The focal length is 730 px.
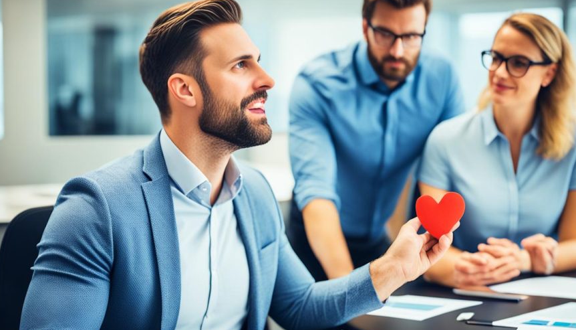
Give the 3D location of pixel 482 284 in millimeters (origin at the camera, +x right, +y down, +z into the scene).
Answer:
(535, 327, 1980)

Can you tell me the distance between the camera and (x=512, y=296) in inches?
71.1

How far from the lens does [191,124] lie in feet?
5.18

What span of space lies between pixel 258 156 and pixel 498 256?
380cm

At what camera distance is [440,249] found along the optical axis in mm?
1529

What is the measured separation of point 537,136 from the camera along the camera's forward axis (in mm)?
2330

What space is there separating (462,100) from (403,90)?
0.29m

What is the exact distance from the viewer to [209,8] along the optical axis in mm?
1597

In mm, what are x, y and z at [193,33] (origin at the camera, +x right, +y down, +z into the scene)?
(-205, -286, 1583)

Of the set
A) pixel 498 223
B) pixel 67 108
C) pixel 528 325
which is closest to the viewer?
pixel 528 325

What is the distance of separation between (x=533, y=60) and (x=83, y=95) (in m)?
3.40

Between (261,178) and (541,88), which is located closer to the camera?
(261,178)

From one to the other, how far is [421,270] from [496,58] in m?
1.03

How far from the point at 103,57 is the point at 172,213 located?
147 inches

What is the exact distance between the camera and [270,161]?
5.63 m

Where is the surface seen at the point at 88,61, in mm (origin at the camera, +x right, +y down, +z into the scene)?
(-1342, -693, 4920)

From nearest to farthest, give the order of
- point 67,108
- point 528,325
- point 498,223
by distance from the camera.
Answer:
1. point 528,325
2. point 498,223
3. point 67,108

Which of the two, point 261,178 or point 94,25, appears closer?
point 261,178

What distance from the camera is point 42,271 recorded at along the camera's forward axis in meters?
1.27

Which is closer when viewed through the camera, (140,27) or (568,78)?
(568,78)

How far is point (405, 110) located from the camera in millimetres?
2578

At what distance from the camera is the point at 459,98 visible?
8.81ft

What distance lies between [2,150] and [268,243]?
3487 millimetres
